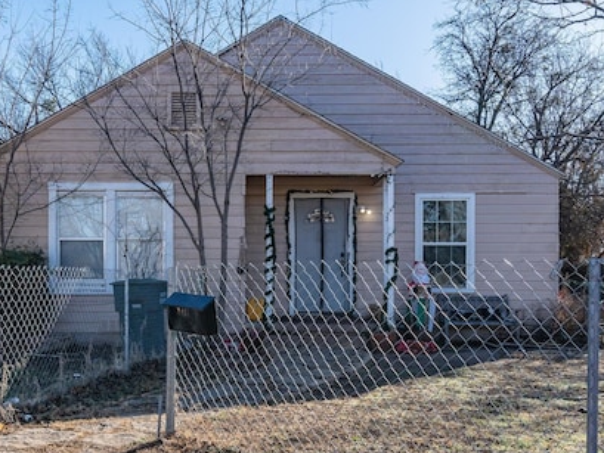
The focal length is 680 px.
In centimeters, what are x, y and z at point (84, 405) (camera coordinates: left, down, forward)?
(214, 176, 650)

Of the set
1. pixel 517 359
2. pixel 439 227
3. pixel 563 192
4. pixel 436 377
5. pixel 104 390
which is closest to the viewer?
pixel 104 390

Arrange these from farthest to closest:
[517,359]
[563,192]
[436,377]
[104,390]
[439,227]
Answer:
[563,192], [439,227], [517,359], [436,377], [104,390]

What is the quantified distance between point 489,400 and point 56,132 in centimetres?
768

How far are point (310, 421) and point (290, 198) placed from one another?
7097 millimetres

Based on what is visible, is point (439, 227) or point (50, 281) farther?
point (439, 227)

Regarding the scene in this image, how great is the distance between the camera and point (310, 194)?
12.8 m

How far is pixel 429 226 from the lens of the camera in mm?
12964

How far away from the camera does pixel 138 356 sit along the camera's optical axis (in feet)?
29.2

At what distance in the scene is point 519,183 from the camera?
13.0m

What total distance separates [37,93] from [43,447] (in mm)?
7829

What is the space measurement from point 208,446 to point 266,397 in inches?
88.6

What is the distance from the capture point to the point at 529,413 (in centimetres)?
662

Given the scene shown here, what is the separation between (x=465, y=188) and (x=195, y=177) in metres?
5.42

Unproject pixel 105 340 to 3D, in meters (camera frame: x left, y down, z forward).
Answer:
(3.17, 1.84, 10.70)

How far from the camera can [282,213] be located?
12.7 meters

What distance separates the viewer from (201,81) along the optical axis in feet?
35.2

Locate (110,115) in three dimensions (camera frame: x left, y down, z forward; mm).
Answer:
(3132, -1811, 10818)

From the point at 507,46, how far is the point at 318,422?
12201 millimetres

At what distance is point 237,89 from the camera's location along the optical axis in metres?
11.0

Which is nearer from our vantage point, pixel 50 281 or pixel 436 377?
pixel 436 377

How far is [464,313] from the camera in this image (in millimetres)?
12410

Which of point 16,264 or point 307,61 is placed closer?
point 16,264
